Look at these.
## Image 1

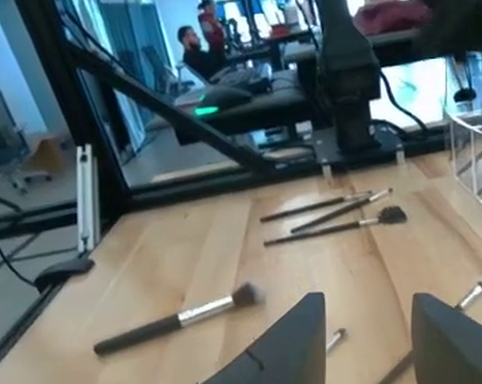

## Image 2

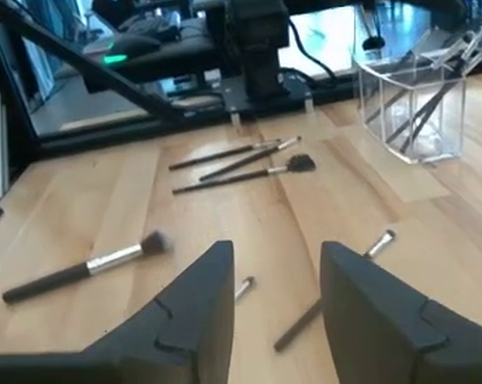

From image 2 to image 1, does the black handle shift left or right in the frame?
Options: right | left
right
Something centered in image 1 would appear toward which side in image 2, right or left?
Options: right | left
left
